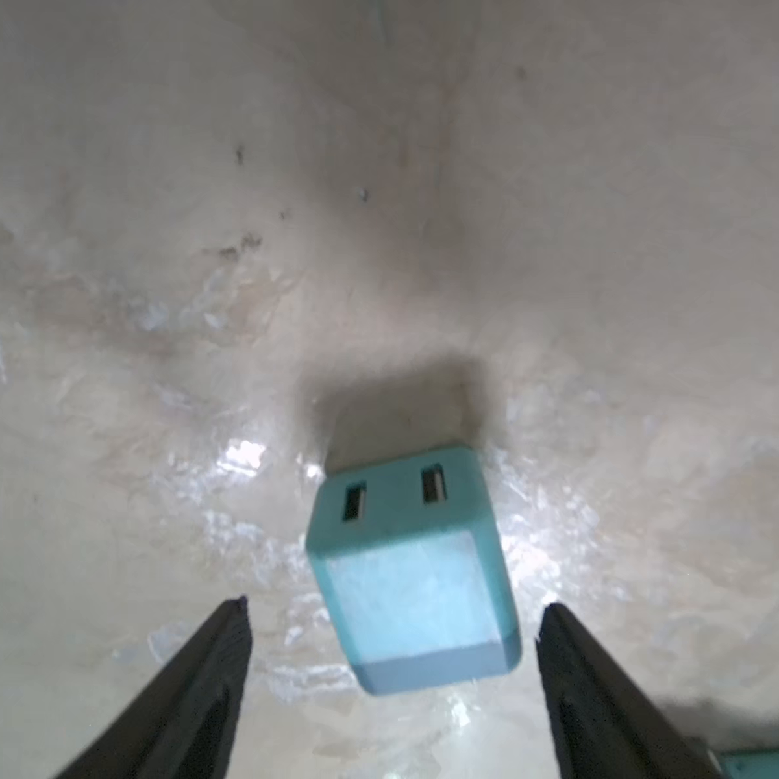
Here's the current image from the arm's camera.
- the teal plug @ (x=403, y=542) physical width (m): 0.039
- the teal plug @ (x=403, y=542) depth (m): 0.087
